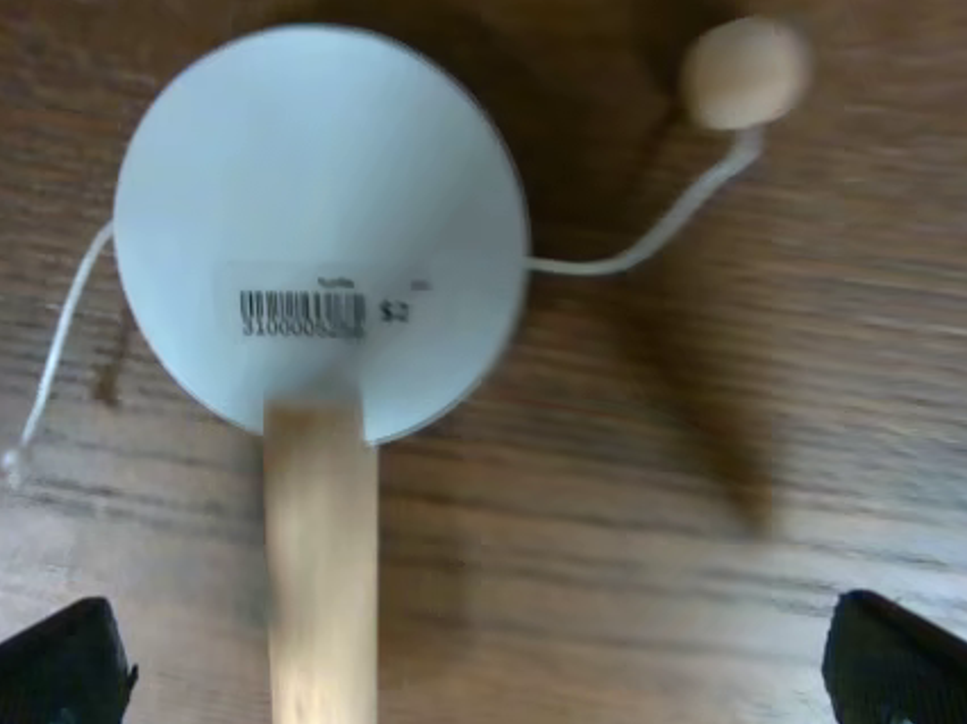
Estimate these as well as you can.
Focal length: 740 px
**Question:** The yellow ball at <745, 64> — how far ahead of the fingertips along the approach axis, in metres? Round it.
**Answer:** approx. 0.02 metres

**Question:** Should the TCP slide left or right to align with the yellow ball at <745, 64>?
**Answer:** right

